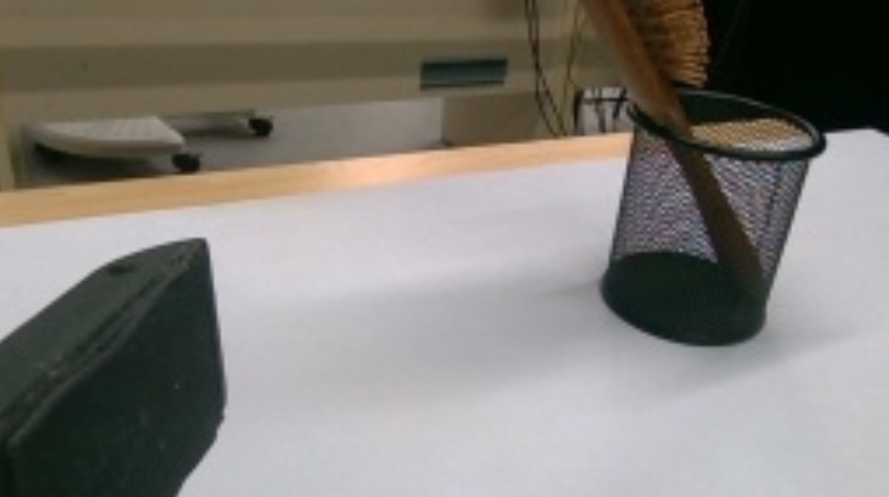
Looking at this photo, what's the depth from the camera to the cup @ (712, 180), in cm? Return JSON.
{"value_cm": 32.0}
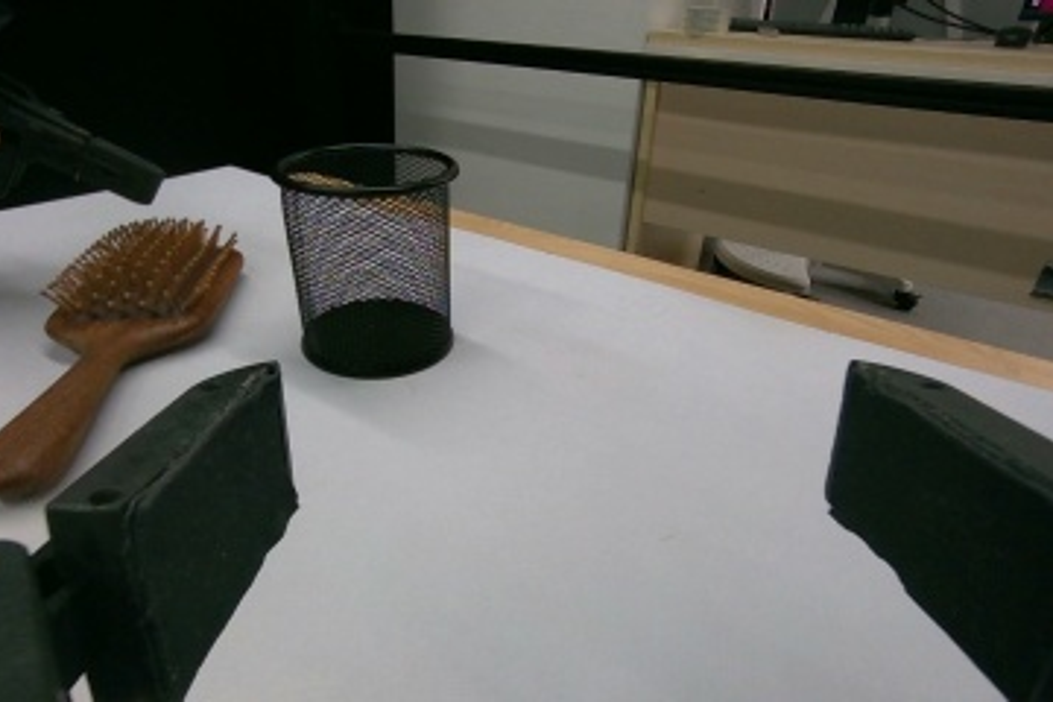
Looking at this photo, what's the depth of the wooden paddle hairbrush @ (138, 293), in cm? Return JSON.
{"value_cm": 34.3}
